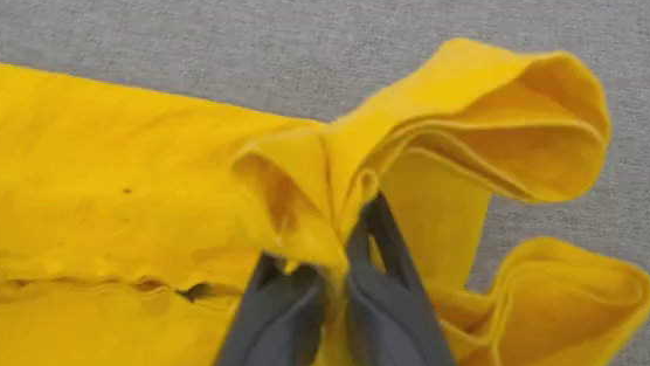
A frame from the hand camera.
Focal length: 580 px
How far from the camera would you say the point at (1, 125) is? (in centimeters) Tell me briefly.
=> The point at (1, 125) is at a depth of 23.7 cm.
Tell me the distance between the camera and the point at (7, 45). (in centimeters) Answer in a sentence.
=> The distance between the camera and the point at (7, 45) comes out to 25.7 cm.
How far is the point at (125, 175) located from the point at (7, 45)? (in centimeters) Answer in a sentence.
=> A straight line from the point at (125, 175) to the point at (7, 45) would be 8.9 cm long.
